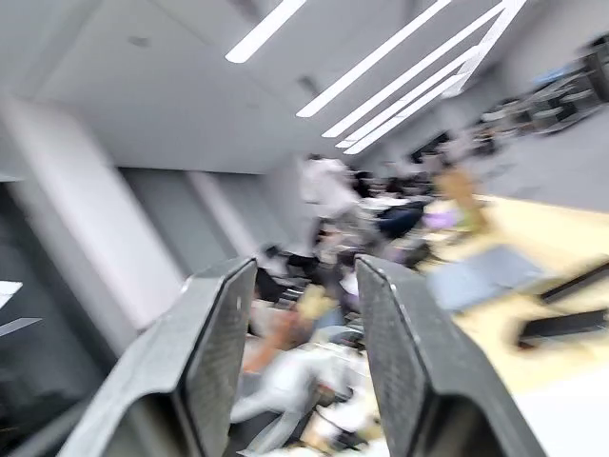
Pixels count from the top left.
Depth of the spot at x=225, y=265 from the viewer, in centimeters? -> 8.2 centimeters
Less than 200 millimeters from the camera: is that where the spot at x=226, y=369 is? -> yes
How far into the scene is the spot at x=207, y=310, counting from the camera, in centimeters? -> 6.6 centimeters
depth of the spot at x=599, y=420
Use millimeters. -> 313 millimeters
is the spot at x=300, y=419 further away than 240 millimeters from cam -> yes
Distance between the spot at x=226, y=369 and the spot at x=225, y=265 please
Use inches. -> 1.1 inches
